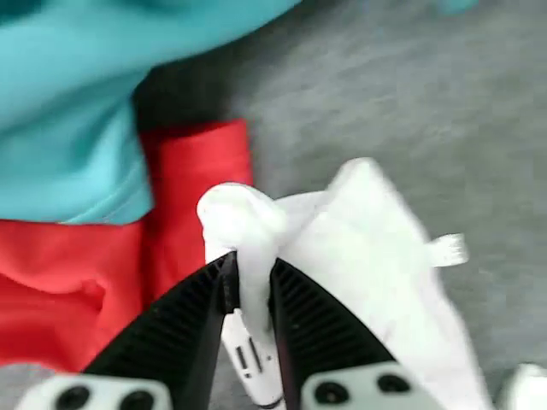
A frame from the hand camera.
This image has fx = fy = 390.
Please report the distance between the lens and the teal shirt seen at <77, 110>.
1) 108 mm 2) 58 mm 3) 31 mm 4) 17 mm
1)
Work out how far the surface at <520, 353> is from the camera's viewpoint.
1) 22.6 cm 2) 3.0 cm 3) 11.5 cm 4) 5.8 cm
1)
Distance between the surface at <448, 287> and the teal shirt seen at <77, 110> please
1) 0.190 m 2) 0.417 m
1)
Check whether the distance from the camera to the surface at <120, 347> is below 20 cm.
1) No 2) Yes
2)
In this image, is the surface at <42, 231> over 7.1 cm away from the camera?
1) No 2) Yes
2)
